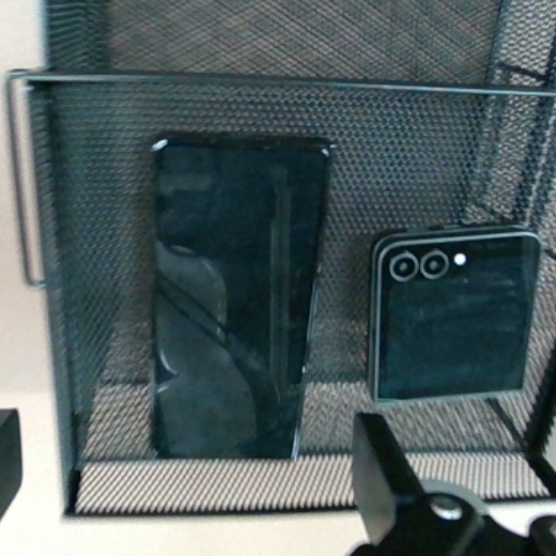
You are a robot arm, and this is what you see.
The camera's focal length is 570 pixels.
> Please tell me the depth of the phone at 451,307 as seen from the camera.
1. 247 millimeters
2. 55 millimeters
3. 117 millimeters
1. 247 millimeters
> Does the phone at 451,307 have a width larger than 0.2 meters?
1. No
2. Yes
1. No
